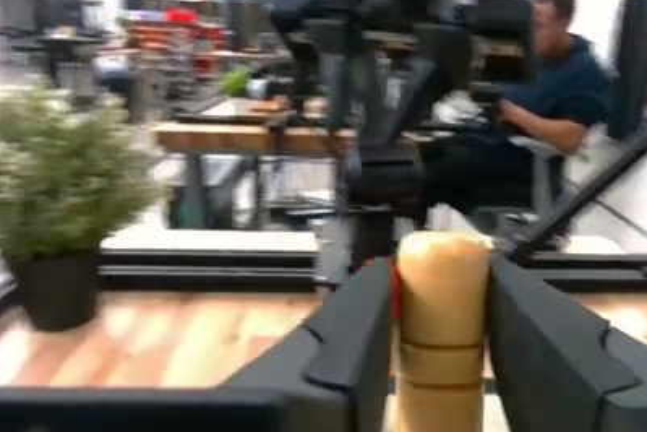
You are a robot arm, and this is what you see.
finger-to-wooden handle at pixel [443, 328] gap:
15 mm
